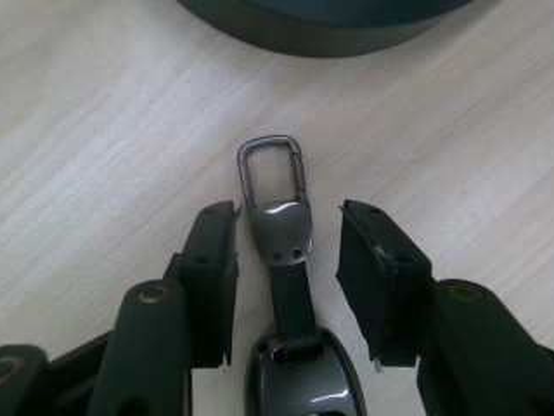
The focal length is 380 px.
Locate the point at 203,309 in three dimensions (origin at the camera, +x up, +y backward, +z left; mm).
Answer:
(-19, -70, 14)

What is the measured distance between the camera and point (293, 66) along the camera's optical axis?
127 millimetres

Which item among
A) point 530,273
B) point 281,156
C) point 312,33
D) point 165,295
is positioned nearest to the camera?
point 165,295

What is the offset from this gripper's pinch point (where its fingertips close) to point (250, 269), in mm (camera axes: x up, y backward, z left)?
(-14, -18, 12)

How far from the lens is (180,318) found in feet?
0.202

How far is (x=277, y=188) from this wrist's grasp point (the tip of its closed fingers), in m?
0.022

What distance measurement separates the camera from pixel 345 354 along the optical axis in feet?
0.397

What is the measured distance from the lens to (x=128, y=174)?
0.398ft

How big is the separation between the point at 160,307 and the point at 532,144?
147 millimetres

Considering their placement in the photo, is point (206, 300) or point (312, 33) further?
point (312, 33)

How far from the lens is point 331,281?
0.452 feet

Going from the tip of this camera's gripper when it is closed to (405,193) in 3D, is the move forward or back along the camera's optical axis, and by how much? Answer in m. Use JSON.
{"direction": "forward", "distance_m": 0.025}

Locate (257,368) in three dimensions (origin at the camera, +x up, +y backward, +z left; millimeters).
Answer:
(-51, -118, 6)

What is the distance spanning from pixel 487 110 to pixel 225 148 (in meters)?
0.096

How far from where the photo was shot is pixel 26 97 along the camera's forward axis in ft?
0.371

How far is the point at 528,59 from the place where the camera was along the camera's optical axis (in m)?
0.141

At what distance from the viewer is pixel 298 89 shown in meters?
0.128

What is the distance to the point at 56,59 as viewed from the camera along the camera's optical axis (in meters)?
0.113

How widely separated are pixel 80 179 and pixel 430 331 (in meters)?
0.109

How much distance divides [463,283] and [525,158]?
9.6 centimetres

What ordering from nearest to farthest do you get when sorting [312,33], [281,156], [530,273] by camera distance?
[312,33], [281,156], [530,273]

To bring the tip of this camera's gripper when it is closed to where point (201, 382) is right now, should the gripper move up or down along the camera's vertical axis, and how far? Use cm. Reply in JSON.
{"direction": "down", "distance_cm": 5.5}

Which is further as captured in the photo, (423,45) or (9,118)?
(423,45)

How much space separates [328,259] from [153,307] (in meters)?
0.083

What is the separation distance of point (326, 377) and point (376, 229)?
0.058 meters

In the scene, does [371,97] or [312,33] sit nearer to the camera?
[312,33]

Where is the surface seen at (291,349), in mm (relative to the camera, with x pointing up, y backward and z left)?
(-45, -120, -5)
